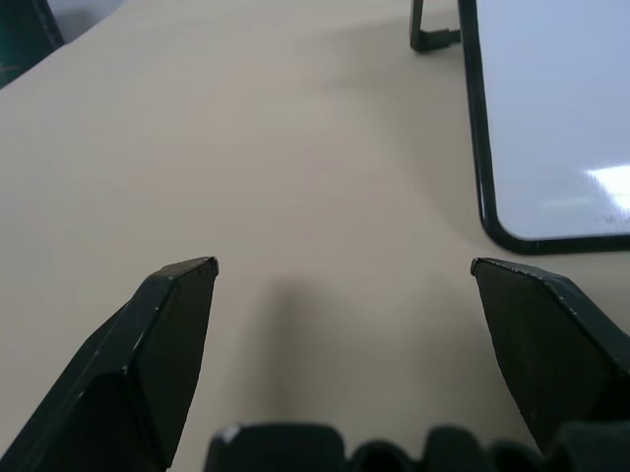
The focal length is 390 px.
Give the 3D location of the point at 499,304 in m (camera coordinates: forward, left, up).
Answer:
(0.087, -0.042, -0.015)

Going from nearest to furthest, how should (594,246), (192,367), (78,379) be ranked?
(78,379) → (192,367) → (594,246)

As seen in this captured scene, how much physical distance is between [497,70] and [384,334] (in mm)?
96

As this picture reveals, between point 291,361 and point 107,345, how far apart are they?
0.053m

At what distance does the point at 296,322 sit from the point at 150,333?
54 mm

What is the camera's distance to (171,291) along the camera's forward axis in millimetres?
72

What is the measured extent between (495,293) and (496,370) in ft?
0.058

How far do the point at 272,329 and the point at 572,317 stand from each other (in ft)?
0.240

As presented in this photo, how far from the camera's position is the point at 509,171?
0.121 metres

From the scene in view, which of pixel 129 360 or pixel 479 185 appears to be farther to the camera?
pixel 479 185

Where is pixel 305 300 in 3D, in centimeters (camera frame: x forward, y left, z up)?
(11.7, 0.3, -1.9)

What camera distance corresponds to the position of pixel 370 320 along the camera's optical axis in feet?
0.353

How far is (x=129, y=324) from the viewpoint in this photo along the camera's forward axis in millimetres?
64

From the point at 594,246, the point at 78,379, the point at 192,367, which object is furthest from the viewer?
the point at 594,246

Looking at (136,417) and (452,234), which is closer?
(136,417)

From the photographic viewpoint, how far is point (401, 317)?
0.347 feet

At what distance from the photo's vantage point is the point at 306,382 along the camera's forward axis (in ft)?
0.324

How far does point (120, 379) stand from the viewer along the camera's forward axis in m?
0.058

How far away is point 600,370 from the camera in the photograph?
0.060 metres

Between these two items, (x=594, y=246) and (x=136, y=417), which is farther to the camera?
(x=594, y=246)

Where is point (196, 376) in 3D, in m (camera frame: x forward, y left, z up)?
(0.082, 0.025, -0.030)

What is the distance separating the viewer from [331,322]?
0.110 metres

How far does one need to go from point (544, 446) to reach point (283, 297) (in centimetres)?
7.4
